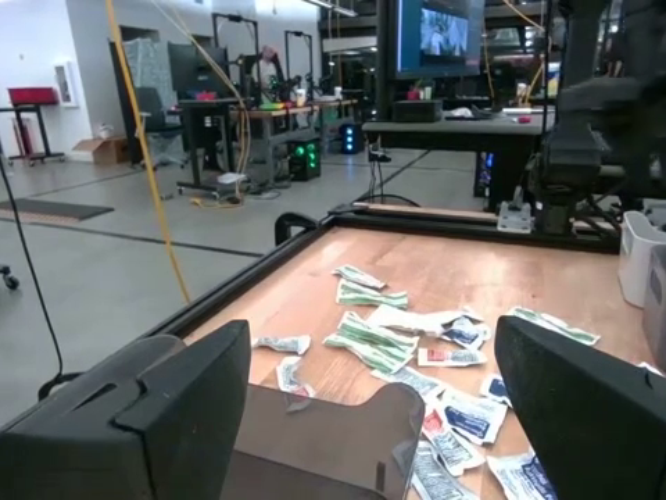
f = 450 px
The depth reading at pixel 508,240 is 2.3 feet.
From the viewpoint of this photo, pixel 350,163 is 17.6 feet away.
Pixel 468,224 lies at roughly 2.5 feet from the camera.
